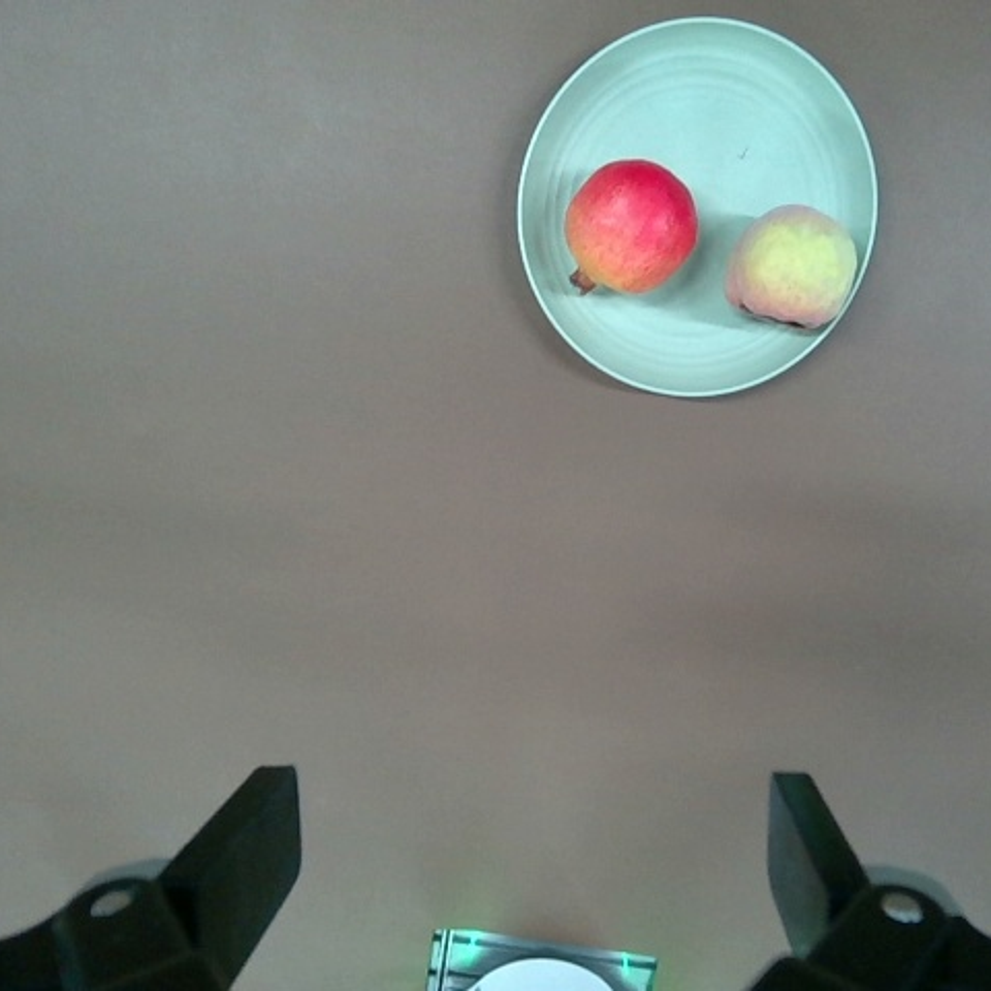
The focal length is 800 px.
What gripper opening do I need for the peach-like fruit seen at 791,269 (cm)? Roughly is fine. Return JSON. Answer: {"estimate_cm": 7}
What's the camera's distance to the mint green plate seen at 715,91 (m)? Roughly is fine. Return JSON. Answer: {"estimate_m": 0.50}
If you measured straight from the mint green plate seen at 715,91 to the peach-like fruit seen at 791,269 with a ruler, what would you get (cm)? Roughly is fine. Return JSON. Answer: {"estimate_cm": 13}
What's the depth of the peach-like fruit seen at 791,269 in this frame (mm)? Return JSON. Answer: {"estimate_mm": 456}
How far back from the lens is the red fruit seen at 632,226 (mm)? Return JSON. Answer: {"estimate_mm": 455}
